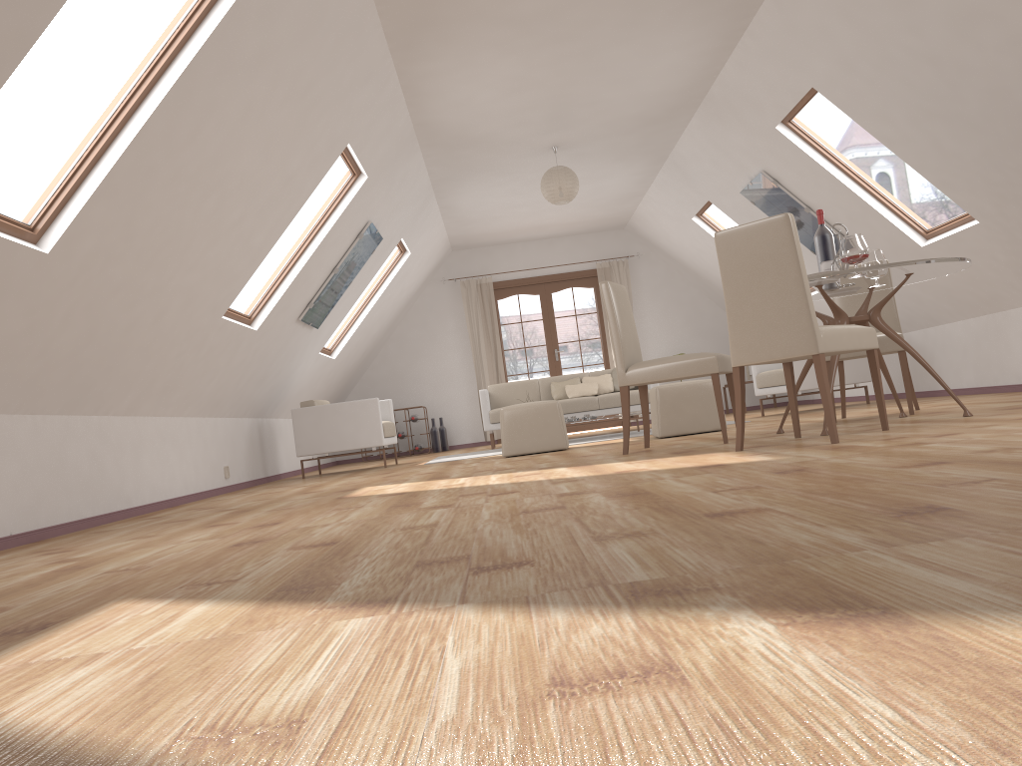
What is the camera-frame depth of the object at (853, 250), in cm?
433.9
